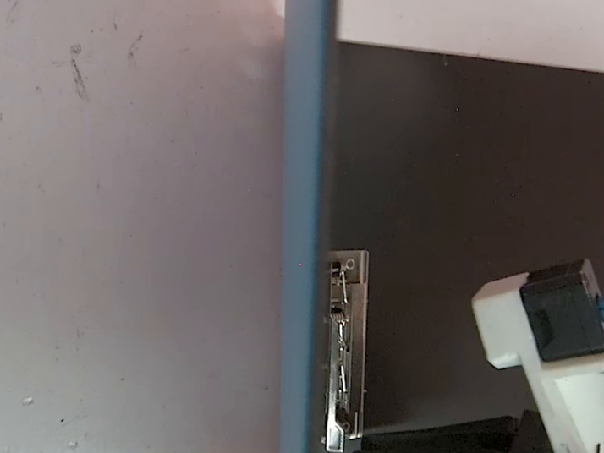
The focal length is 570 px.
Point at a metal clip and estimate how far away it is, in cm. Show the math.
Position in the image: (345, 290)
Opposite edges: (342, 451), (348, 251)
Size in pixels = sqrt((348 - 342)**2 + (451 - 251)**2) = 200 px
Actual size ~ 10.5 cm
Distance = focal length * actual size / size in pixels = 570 * 10.5 / 200 = 29.9 cm
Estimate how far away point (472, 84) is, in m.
0.329
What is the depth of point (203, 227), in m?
0.277
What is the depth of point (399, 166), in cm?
31.4
